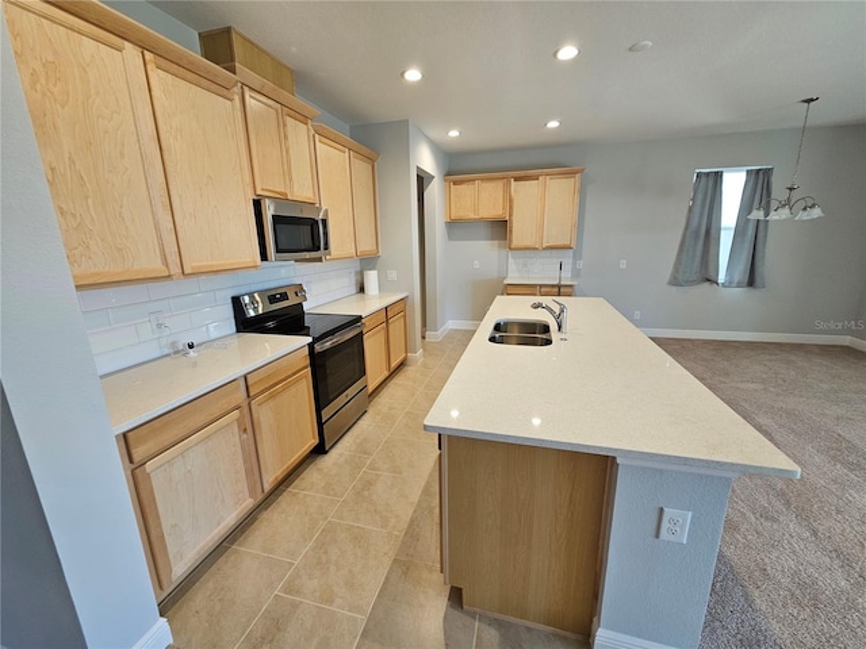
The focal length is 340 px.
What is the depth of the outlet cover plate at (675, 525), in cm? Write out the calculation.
Endpoints: (677, 509), (671, 542)
Physical size ~ 10.0 cm
Size in pixels = sqrt((677 - 671)**2 + (542 - 509)**2) = 34 px
Depth = focal length * physical size / size in pixels = 340 * 10.0 / 34 = 100.0 cm
